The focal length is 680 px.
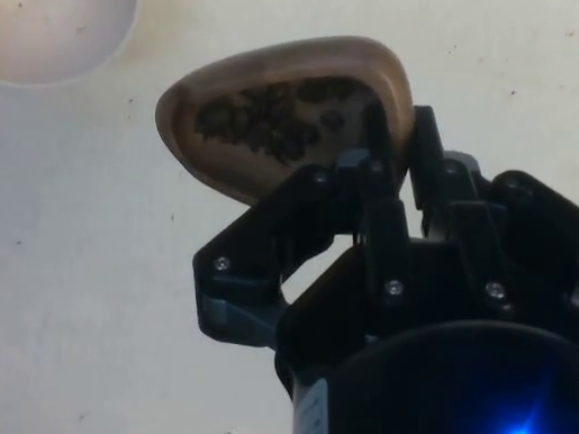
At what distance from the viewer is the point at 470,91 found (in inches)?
21.49

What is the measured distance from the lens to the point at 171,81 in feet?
1.591

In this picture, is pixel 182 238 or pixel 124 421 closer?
pixel 182 238

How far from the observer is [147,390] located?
678 millimetres

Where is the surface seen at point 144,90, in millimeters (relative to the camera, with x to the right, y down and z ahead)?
(-101, -88, 485)

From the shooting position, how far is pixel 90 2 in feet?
1.395

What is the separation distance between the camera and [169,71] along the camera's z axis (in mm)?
480

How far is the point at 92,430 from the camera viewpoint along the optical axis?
27.35 inches

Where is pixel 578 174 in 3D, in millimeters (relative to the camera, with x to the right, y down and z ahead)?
(267, -39, 629)

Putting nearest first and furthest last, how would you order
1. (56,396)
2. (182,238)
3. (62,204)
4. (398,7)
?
(398,7) < (62,204) < (182,238) < (56,396)

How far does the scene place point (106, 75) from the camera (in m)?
0.473

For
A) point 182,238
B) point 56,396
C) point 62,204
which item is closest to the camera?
point 62,204

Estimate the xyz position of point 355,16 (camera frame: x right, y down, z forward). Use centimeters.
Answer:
(4.7, -14.1, 48.5)

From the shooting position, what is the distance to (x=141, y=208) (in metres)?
0.544

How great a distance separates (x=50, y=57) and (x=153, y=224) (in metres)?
0.170

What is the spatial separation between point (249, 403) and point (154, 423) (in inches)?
3.89

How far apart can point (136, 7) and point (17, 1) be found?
0.281ft

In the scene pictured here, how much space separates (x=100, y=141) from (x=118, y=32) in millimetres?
115

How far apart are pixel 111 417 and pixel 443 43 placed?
47.5 centimetres

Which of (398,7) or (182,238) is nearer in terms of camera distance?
(398,7)

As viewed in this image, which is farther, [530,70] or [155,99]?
[530,70]

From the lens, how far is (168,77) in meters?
0.482

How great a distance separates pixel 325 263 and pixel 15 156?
274mm
